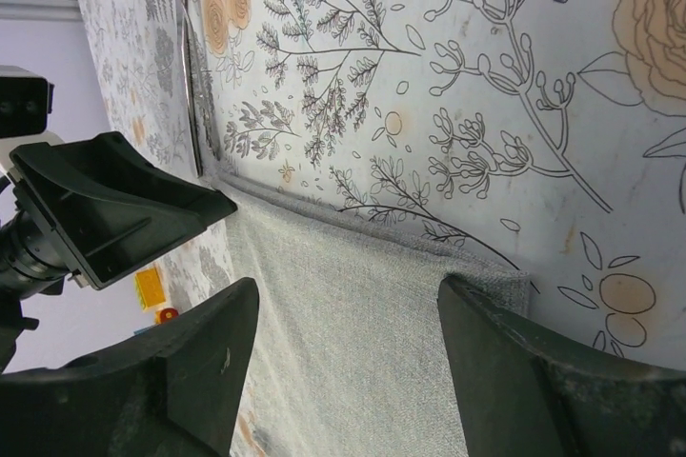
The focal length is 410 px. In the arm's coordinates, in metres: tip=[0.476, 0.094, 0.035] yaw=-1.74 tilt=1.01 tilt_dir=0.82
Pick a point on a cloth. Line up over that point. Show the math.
Cloth: pixel (348, 394)
Going straight down, the gripper lands at: (407, 261)
Gap right in the picture ≈ -0.043 m
Gap up in the picture ≈ -0.103 m
Picture right, in the arm's axes = (cos(yaw), sin(yaw)) = (cos(-1.74), sin(-1.74)) = (-0.168, -0.986)
Picture up, in the arm's axes = (-sin(yaw), cos(yaw)) = (0.986, -0.168)
Move = gap right × picture right + gap up × picture up = -0.043 × (-0.168, -0.986) + (-0.103) × (0.986, -0.168) = (-0.094, 0.060) m
New position = tip + move = (0.476, 0.094) + (-0.094, 0.060) = (0.382, 0.154) m
Distance to move = √((-0.094)² + 0.060²) = 0.112 m
Lined up to begin with (within 0.02 m)? 0.112 ≥ 0.02, so no
